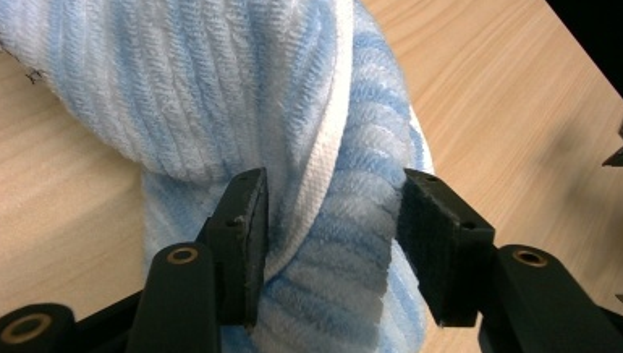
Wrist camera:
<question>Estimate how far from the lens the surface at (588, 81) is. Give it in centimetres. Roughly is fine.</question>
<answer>30cm</answer>
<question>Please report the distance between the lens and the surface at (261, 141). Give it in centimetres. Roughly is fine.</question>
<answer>9cm</answer>
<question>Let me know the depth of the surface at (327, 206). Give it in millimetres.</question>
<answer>83mm</answer>
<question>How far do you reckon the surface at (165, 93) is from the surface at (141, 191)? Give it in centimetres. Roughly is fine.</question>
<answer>5cm</answer>
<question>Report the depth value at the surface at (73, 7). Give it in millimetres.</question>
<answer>95mm</answer>
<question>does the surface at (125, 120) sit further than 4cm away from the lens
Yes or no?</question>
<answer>yes</answer>
